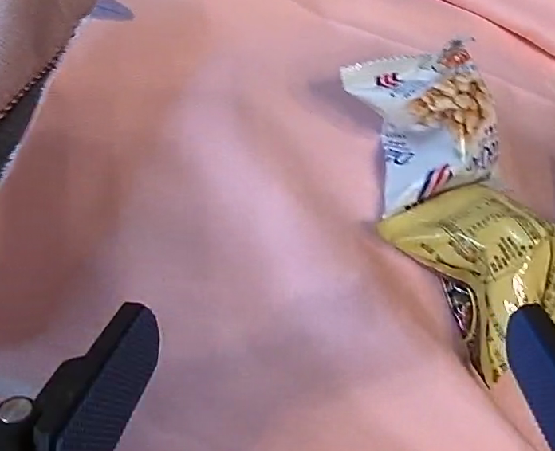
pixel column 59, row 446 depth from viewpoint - 7.0cm
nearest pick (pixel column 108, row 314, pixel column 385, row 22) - pixel column 108, row 314
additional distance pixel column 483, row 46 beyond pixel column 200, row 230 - 9.8cm
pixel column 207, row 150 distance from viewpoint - 19.4cm
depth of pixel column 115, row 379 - 9.3cm
